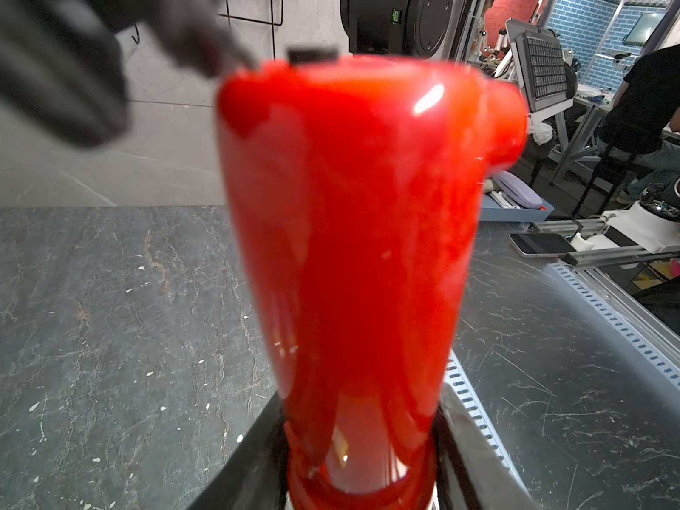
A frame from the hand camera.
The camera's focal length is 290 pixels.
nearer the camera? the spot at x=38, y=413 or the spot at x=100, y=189 spot at x=38, y=413
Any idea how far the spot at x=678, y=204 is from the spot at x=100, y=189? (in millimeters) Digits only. 1352
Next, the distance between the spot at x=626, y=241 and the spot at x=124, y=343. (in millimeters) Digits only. 1054
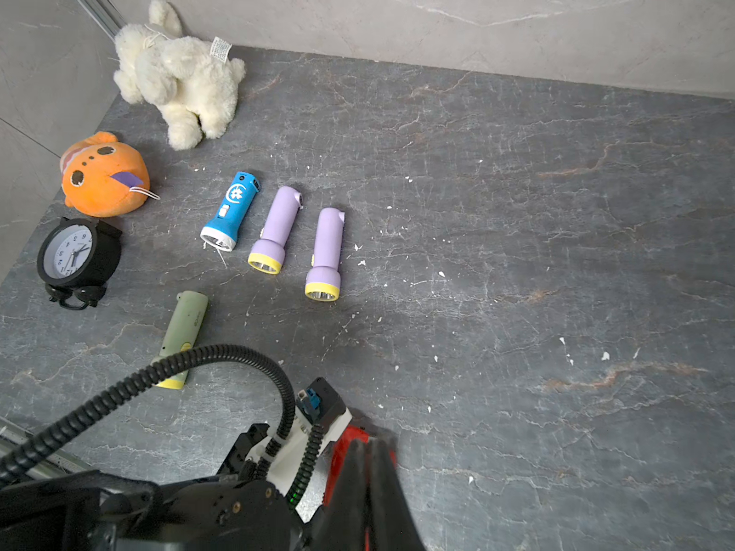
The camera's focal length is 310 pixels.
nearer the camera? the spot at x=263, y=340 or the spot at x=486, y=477 spot at x=486, y=477
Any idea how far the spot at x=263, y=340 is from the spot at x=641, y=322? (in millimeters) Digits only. 476
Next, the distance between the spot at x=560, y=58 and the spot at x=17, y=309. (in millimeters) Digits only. 930
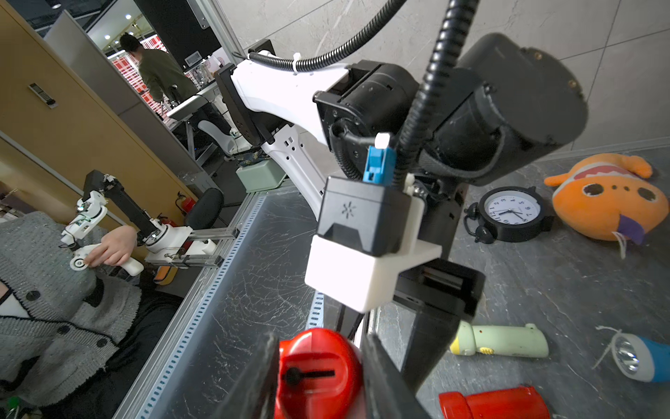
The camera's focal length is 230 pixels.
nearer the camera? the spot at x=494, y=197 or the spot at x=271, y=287 spot at x=494, y=197
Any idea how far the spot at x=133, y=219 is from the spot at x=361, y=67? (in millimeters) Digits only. 939
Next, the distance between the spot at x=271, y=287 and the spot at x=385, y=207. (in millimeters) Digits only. 595
